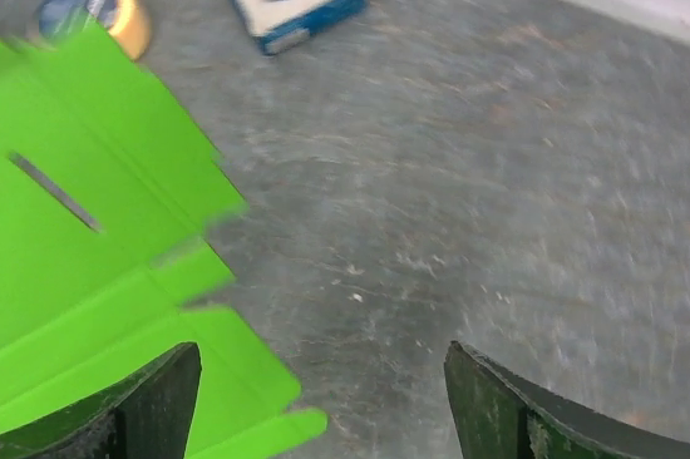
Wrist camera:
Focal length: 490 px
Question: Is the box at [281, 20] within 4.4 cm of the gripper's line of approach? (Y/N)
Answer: N

